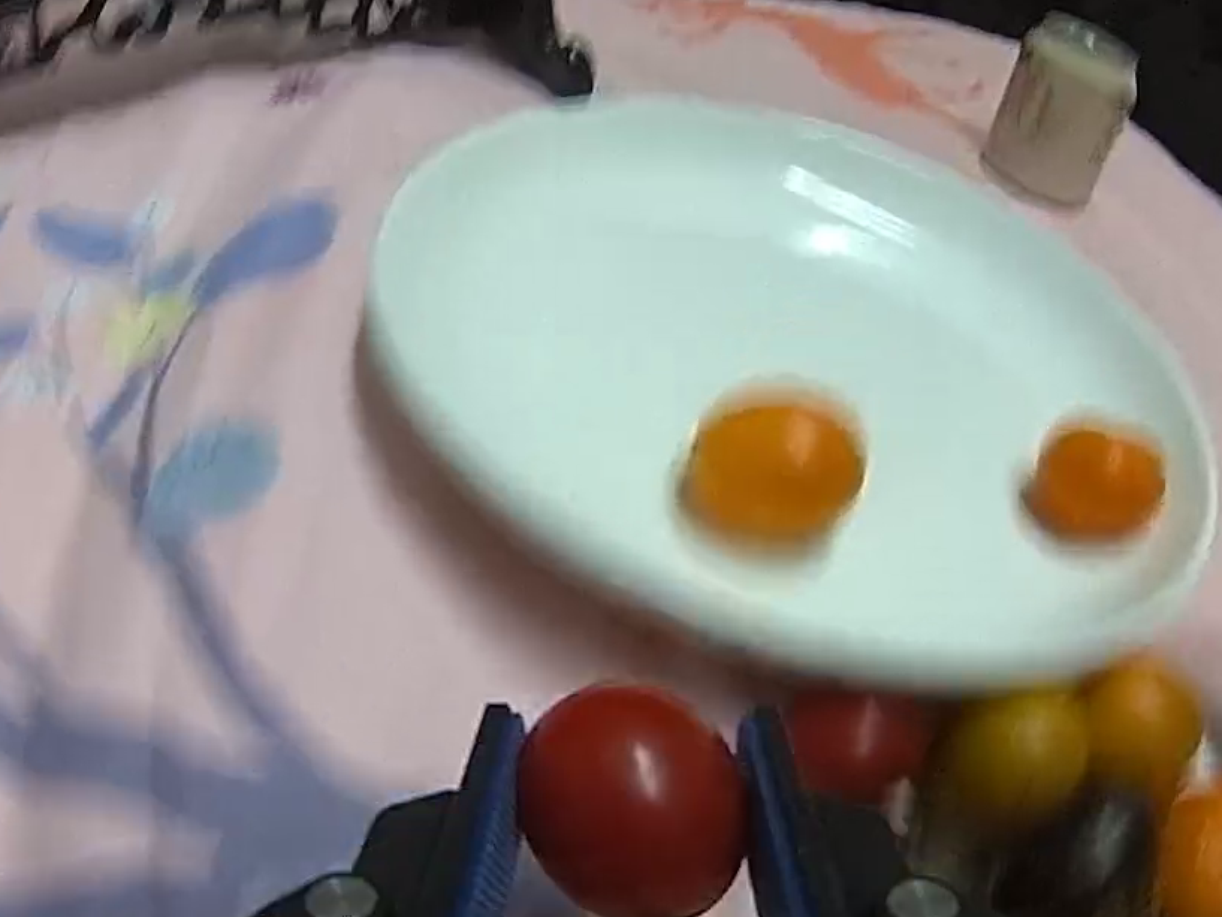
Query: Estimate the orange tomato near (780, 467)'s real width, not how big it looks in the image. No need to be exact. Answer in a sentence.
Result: The breadth of the orange tomato near (780, 467) is about 4 centimetres.
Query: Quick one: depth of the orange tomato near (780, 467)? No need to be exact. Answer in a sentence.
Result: In camera coordinates, the orange tomato near (780, 467) has a depth of 20 centimetres.
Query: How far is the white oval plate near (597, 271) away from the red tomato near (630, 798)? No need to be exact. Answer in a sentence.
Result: The segment joining the white oval plate near (597, 271) and the red tomato near (630, 798) has a length of 21 centimetres.
